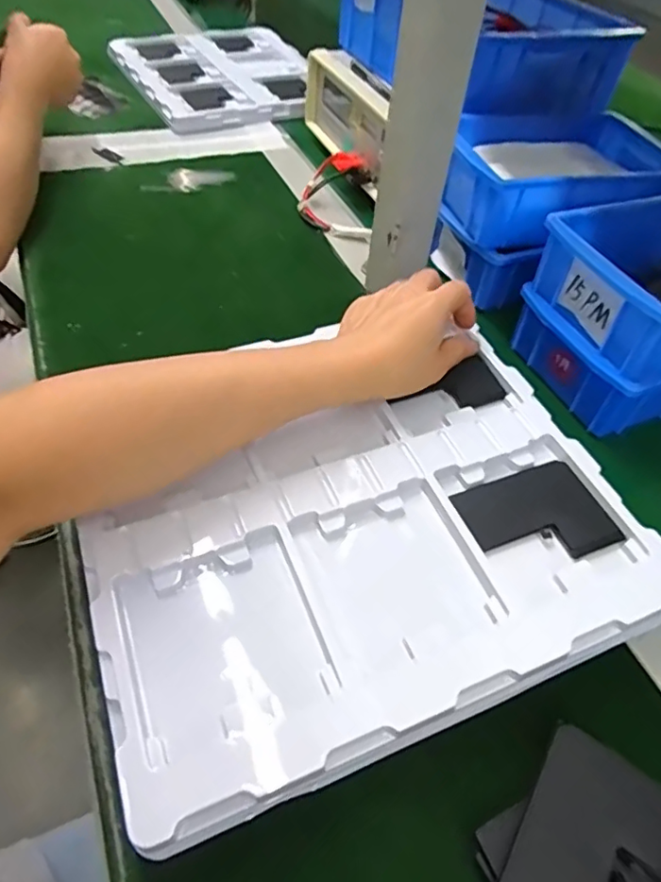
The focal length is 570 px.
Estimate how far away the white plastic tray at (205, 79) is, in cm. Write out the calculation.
Edges: (123, 74), (305, 59)
True span ≈ 27.8 cm
Span in the image = √((305 - 123)² + (74 - 59)²) = 183 px
Depth = focal length × true span / span in the image = 570 × 27.8 / 183 = 86.6 cm
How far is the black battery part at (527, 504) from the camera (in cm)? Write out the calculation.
Edges: (450, 496), (624, 539)
True span ≈ 11.2 cm
Span in the image = √((624 - 450)² + (539 - 496)²) = 179 px
Depth = focal length × true span / span in the image = 570 × 11.2 / 179 = 35.7 cm
